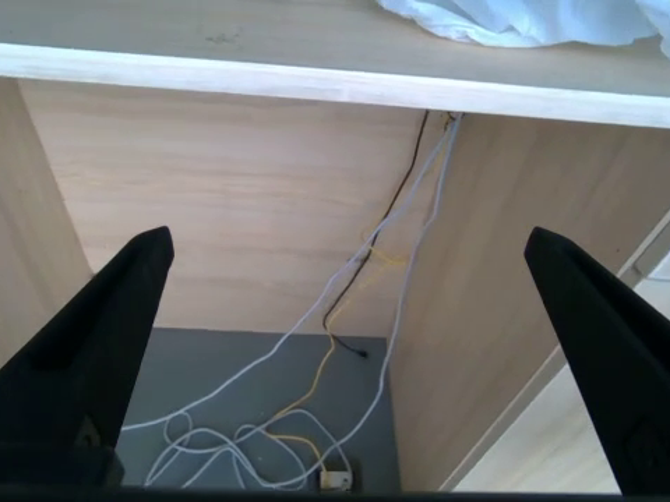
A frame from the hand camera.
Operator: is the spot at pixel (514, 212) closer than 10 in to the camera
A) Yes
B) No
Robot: B)
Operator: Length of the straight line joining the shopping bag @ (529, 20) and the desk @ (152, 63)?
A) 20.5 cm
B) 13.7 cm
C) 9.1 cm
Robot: A)
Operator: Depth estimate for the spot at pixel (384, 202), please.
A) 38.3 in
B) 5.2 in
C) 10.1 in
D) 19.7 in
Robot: A)
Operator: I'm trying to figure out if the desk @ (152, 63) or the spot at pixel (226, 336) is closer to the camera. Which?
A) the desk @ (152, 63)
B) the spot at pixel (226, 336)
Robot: A)
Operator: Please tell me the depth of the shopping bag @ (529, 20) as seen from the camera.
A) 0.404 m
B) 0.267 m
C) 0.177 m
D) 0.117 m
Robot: B)
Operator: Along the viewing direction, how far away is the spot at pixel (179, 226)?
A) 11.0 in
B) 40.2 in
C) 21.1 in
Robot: B)
